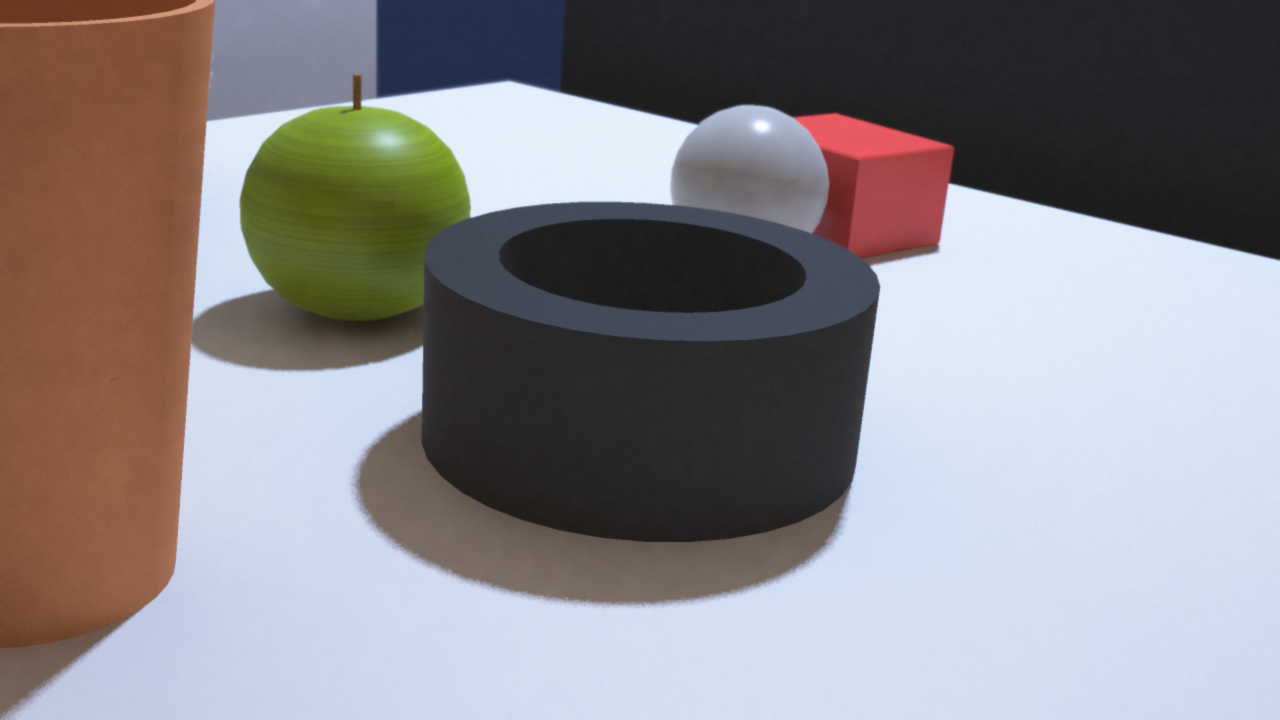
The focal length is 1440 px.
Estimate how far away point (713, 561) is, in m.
0.314
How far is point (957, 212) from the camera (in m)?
0.615
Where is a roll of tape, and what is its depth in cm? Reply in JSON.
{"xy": [644, 382], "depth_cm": 30.6}
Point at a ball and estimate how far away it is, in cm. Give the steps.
Position in the image: (752, 168)
Endpoints: (680, 147), (827, 178)
Size in the image = sqrt((827 - 680)^2 + (178 - 147)^2) = 150 px
Physical size: about 5.2 cm
Depth = focal length * physical size / size in the image = 1440 * 5.2 / 150 = 49.9 cm
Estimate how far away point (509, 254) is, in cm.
36.6
